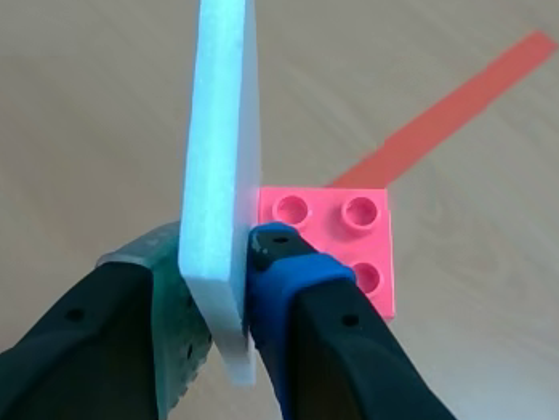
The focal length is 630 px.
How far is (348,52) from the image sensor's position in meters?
0.39

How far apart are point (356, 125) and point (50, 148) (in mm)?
161

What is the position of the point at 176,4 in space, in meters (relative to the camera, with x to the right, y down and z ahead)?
(-0.061, -0.123, 0.381)

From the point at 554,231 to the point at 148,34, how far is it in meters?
0.25

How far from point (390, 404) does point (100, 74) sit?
0.30 metres

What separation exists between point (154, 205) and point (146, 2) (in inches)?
5.81

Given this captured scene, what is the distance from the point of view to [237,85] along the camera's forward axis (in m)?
0.08

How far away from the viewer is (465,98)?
0.38 metres

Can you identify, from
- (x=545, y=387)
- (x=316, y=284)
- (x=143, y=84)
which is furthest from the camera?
(x=143, y=84)

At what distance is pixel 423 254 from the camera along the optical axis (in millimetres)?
309

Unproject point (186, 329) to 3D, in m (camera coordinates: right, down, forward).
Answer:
(-0.017, 0.022, 0.113)

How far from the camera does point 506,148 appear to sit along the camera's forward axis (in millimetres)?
366

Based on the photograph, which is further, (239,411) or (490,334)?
(490,334)

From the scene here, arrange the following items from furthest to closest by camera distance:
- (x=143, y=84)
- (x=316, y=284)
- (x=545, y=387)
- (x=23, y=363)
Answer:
(x=143, y=84)
(x=545, y=387)
(x=316, y=284)
(x=23, y=363)

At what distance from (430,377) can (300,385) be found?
0.19 m

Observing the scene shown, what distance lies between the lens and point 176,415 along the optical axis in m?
0.24

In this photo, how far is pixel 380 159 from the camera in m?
0.34

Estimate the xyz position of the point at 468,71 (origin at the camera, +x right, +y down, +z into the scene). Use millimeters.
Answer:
(121, -89, 401)

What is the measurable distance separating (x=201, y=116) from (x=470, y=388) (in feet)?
0.76

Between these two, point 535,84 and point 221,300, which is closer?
point 221,300

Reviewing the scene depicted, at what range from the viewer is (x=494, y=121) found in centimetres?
37.9

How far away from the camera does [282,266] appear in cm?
10.1

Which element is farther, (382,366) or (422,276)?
(422,276)
